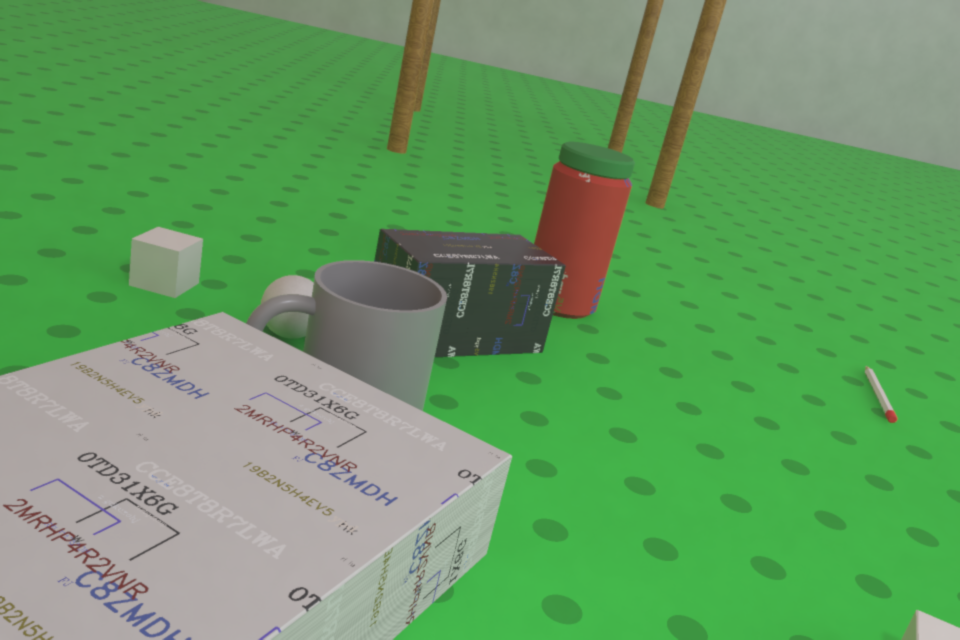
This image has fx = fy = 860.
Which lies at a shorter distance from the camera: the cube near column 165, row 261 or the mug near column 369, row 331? The mug.
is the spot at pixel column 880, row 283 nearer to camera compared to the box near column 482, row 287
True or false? False.
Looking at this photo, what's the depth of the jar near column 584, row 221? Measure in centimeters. Around 70.1 centimeters.
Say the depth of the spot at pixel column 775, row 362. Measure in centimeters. Around 75.0 centimeters.
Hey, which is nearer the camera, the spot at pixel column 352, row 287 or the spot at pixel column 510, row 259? The spot at pixel column 352, row 287.
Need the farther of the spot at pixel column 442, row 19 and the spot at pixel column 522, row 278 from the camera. The spot at pixel column 442, row 19.
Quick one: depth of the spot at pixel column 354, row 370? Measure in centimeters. Around 47.5 centimeters.
